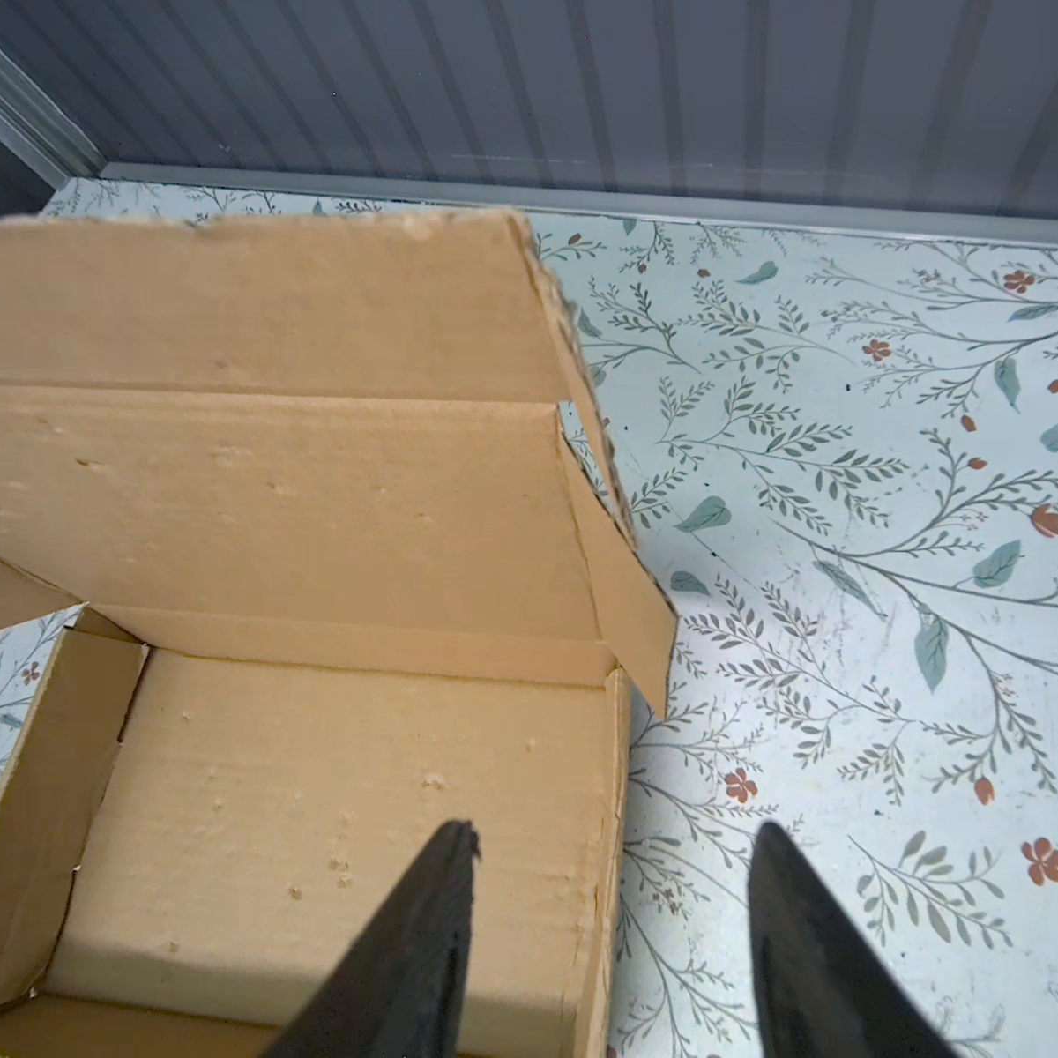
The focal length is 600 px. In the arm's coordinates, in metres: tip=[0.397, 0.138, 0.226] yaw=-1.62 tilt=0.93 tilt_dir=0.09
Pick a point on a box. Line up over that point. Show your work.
Box: pixel (226, 431)
Where the gripper would land: (685, 832)
Offset right in the image ≈ -0.104 m
Offset up in the image ≈ 0.092 m
Image right, in the arm's axes = (cos(yaw), sin(yaw)) = (cos(-1.62), sin(-1.62)) = (-0.049, -0.999)
Image up, in the arm's axes = (-sin(yaw), cos(yaw)) = (0.999, -0.049)
Move = offset right · image right + offset up · image up = -0.104 · (-0.049, -0.999) + 0.092 · (0.999, -0.049) = (0.097, 0.099) m
Target = tip + move = (0.397, 0.138) + (0.097, 0.099) = (0.494, 0.237) m
Distance to move = √(0.097² + 0.099²) = 0.139 m
Already lined up (within 0.02 m)? 0.139 ≥ 0.02, so no
